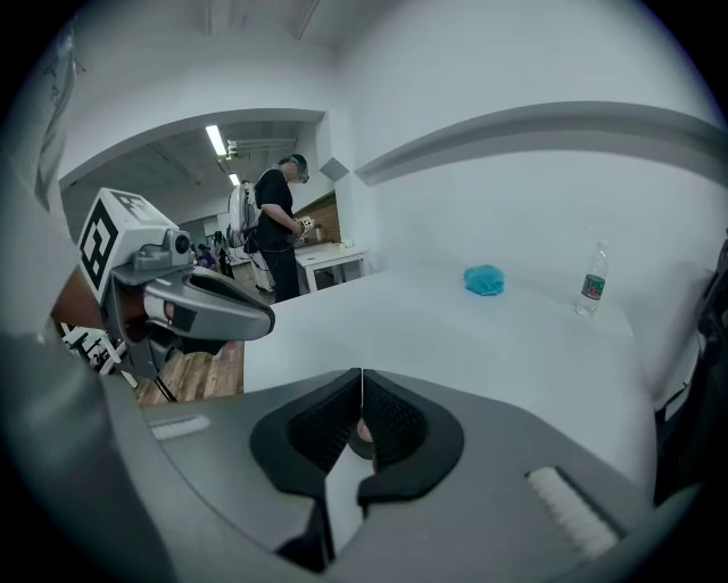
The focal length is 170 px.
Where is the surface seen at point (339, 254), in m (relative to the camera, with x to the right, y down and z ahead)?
(-0.225, -0.303, 1.546)

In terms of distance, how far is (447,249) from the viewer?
41.94 inches

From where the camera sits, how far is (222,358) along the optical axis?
56.15 inches

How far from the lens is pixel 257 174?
481.0cm

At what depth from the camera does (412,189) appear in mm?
1181

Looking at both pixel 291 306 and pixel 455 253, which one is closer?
pixel 291 306

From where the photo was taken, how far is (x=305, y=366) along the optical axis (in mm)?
339

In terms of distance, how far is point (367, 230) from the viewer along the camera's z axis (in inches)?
69.24

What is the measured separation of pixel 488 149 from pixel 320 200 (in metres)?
2.754

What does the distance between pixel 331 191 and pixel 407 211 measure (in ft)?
4.981

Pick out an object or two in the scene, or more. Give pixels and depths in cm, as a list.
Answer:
- roll [362, 433]: 18.6 cm

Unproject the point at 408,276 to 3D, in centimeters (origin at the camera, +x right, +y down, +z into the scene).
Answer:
(21.1, -5.4, 79.2)

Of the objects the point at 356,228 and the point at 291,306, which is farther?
the point at 356,228

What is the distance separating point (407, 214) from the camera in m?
1.298

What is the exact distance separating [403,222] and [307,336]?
124.2cm

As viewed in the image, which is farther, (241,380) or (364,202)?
(364,202)

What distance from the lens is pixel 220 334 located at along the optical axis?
0.104 m

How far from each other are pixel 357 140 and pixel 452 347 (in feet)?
5.993
